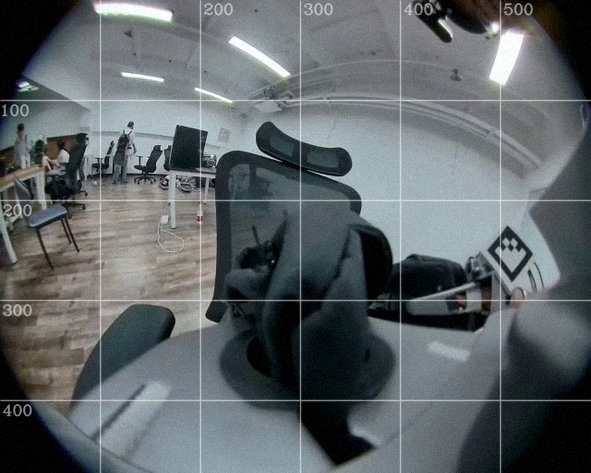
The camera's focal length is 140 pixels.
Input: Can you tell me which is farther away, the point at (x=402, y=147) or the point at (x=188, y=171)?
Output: the point at (x=402, y=147)
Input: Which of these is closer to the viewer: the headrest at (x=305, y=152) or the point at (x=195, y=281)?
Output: the headrest at (x=305, y=152)
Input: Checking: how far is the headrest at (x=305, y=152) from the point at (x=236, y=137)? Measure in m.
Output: 6.163 m
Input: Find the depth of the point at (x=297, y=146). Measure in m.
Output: 0.475 m
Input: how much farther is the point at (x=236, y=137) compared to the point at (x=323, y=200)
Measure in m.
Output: 4.221 m
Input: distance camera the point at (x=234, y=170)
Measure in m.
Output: 0.369 m
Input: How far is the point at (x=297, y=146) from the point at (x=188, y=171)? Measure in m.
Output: 1.567 m
